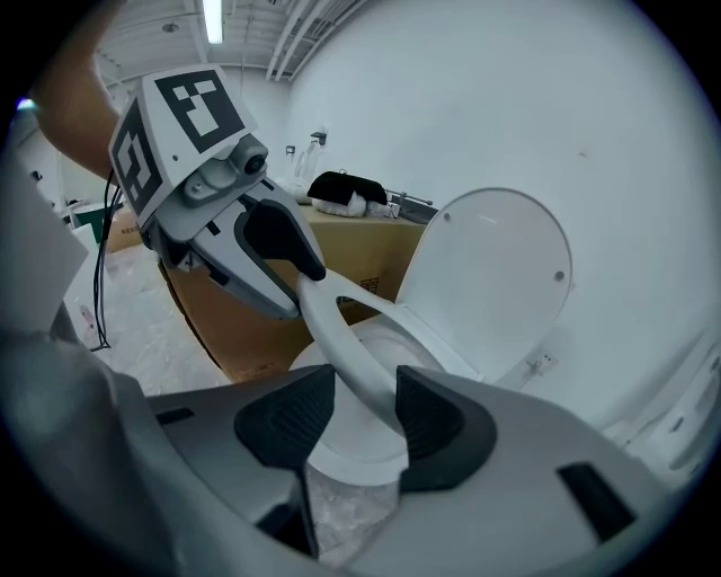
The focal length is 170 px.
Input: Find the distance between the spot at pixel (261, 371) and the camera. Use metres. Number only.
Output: 0.520
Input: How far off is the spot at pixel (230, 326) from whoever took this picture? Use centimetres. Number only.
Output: 36.3
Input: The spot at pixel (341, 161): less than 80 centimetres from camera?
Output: No
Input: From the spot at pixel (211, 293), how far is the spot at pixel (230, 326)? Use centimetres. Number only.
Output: 11.2
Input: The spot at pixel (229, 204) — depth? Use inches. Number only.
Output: 3.7
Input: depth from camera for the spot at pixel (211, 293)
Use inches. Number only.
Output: 11.6
